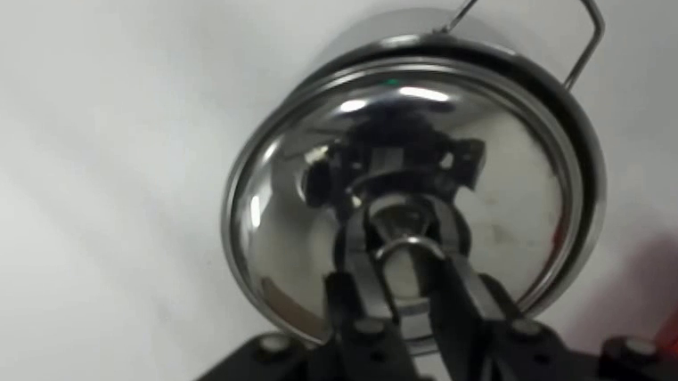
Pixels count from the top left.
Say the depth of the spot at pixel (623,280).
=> 25.5 cm.
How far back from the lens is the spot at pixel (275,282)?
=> 19.5 cm.
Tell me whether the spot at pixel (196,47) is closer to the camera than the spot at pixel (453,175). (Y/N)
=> N.
